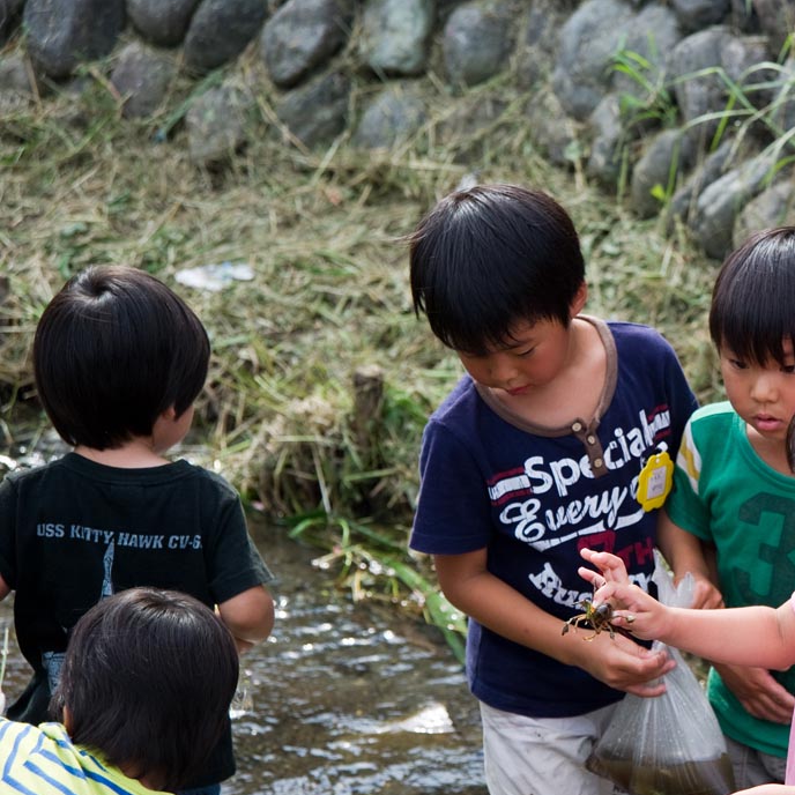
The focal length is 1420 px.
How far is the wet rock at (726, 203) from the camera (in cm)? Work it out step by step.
Edges: (769, 148), (708, 256)
Real size ≈ 43.5 cm
Apparent size = √((769 - 708)² + (256 - 148)²) = 124 px
Distance from the camera = focal length · real size / apparent size = 1420 · 43.5 / 124 = 498.1 cm
